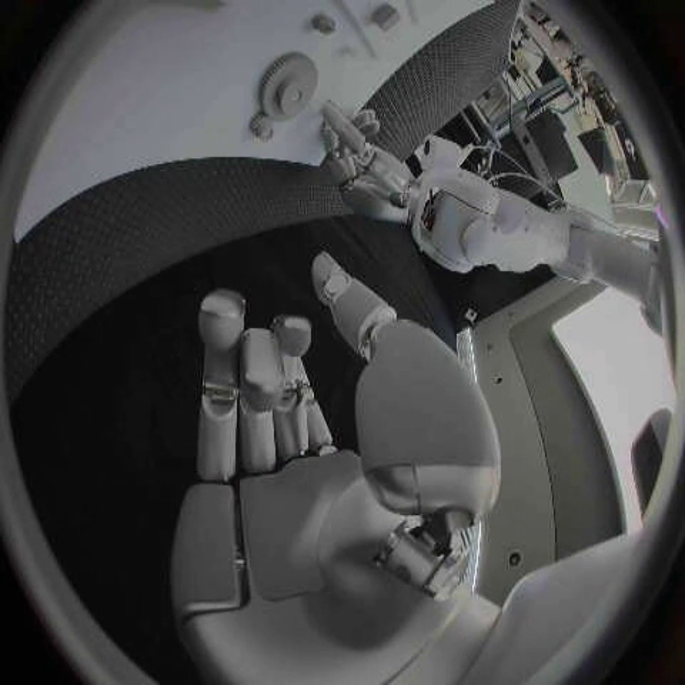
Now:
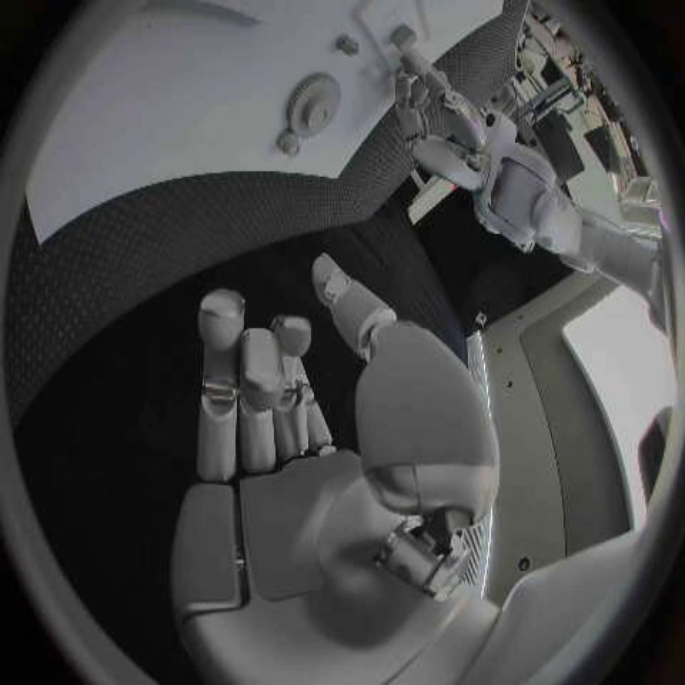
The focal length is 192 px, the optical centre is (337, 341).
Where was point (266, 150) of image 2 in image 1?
[238, 134]
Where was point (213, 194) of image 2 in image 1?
[187, 180]
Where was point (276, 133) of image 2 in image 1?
[248, 116]
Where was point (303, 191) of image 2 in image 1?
[281, 178]
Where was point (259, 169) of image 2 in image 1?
[232, 154]
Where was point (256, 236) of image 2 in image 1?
[234, 223]
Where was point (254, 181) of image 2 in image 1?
[229, 167]
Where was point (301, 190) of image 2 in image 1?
[280, 176]
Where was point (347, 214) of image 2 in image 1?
[331, 204]
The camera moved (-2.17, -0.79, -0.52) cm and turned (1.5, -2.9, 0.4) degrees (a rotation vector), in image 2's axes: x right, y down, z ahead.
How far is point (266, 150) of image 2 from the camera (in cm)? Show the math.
Match in image 1: (238, 134)
Lens distortion: too large to triangulate
Estimated depth ~ 15.5 cm
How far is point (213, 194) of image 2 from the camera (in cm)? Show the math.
Match in image 1: (187, 180)
Lens distortion: too large to triangulate
Estimated depth ~ 15.3 cm
